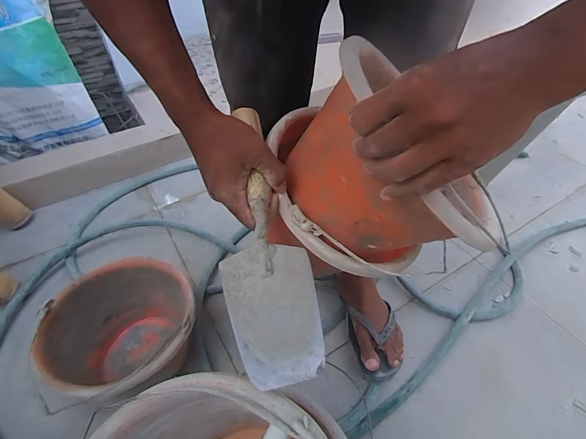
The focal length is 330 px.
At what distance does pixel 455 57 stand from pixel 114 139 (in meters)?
1.072

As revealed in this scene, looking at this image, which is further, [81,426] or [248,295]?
[81,426]

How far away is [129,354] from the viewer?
2.117ft

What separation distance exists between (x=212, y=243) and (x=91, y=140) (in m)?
0.564

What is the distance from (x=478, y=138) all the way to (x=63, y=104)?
1.083m

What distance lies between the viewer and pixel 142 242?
2.728 feet

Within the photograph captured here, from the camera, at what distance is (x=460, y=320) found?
0.641m

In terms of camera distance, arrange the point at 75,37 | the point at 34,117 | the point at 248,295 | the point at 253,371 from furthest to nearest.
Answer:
the point at 75,37 → the point at 34,117 → the point at 248,295 → the point at 253,371

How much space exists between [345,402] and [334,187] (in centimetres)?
42.5

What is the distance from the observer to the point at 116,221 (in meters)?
0.875

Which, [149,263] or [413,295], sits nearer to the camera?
[149,263]

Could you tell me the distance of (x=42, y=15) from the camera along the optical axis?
899 mm

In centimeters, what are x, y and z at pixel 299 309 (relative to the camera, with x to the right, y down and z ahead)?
(0.6, 8.8, 32.3)

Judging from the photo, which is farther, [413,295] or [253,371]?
[413,295]

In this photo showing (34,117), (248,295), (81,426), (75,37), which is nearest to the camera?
(248,295)

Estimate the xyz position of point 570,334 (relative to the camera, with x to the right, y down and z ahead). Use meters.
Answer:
(0.533, 0.222, 0.635)

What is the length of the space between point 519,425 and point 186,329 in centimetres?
57.1

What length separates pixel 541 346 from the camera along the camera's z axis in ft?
2.040

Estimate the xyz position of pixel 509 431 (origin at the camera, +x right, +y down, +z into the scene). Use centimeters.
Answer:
(35.9, 35.1, 54.7)

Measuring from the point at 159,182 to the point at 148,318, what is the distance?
1.444 feet

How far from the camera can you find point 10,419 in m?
0.566

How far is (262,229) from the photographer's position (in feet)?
1.078

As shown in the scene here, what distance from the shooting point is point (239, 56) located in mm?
431
